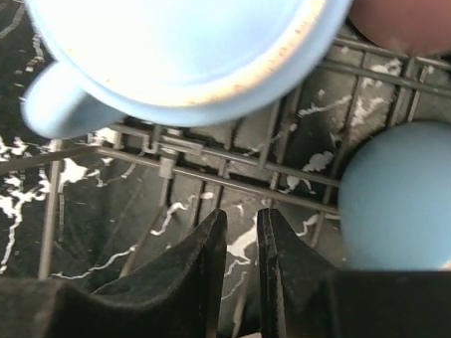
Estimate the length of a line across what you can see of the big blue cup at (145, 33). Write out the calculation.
Physical size ≈ 9.1 cm
Endpoints: (37, 33), (336, 33)
Apparent size = 336 - 37 = 299 px
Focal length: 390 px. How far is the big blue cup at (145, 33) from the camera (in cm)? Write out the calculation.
Distance from the camera = focal length × physical size / apparent size = 390 × 9.1 / 299 = 11.9 cm
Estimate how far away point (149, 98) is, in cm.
11.7
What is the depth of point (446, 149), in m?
0.14
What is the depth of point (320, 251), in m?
0.22
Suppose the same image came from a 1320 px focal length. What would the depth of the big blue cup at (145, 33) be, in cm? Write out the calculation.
Distance from the camera = focal length × physical size / apparent size = 1320 × 9.1 / 299 = 40.2 cm
